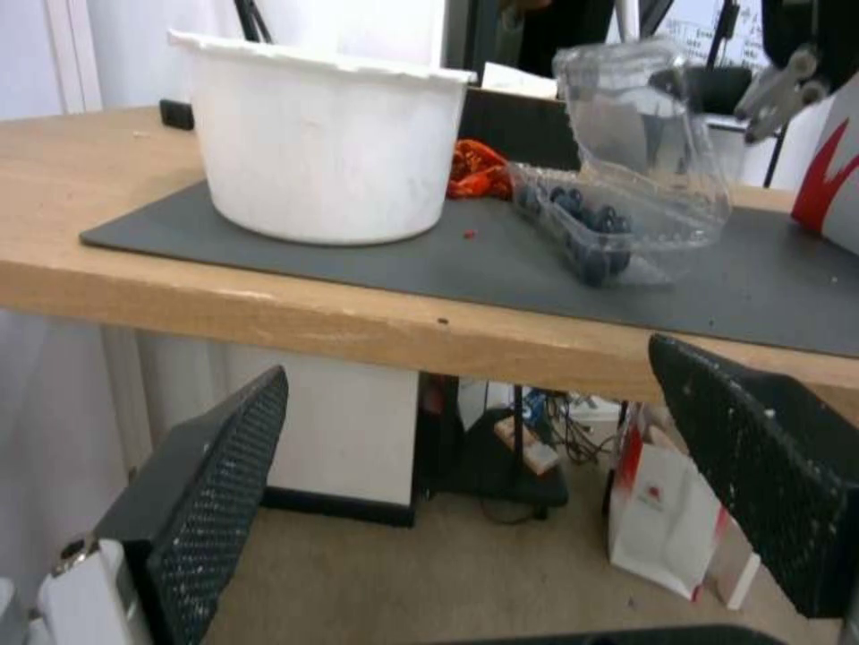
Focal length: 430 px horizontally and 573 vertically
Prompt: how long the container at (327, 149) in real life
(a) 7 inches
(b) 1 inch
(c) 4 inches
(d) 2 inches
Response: (a)

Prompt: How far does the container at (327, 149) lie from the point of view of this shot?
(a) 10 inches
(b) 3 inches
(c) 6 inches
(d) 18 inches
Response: (a)

